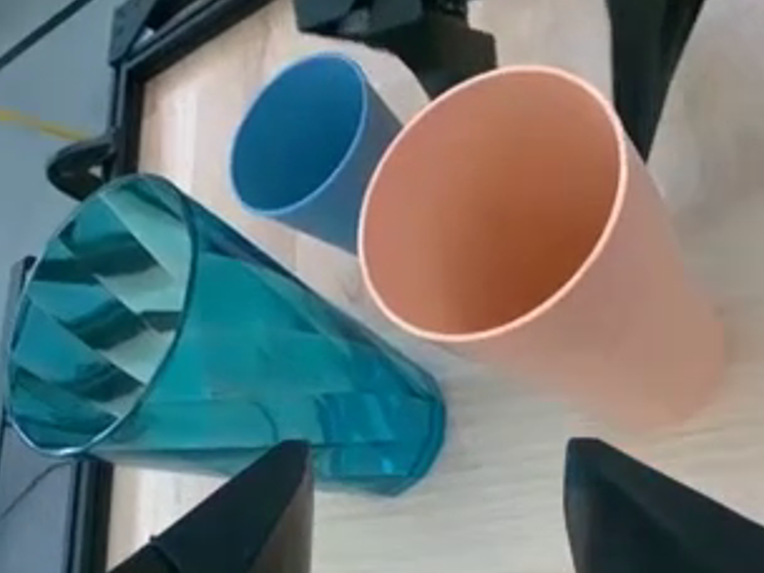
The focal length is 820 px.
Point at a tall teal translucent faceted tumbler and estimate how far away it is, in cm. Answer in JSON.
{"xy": [187, 358], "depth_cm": 22.4}
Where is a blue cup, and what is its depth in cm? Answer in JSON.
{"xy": [320, 126], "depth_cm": 39.4}
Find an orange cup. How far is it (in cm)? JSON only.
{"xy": [516, 240], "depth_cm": 25.1}
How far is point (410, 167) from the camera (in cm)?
22.6
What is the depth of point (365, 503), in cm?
35.6
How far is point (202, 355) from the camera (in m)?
0.228
